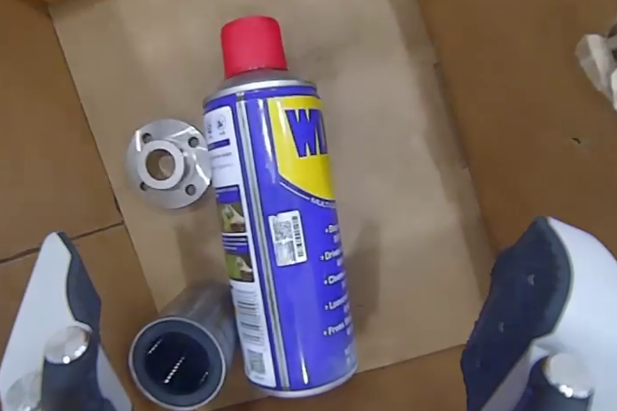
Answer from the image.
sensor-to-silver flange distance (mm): 266
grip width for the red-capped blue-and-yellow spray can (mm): 59
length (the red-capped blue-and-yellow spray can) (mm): 191
